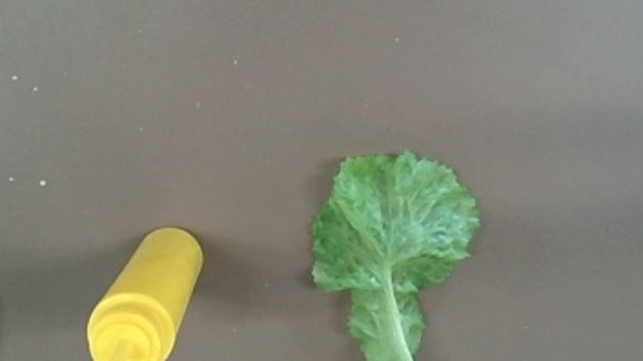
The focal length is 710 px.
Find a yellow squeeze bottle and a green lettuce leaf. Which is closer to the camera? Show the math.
Yellow squeeze bottle: pixel (135, 323), depth ≈ 36.8 cm
Green lettuce leaf: pixel (398, 221), depth ≈ 49.9 cm
Depths: 36.8 < 49.9
Closer to the camera: yellow squeeze bottle
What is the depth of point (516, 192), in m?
0.514
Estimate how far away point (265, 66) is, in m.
0.495
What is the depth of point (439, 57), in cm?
49.6
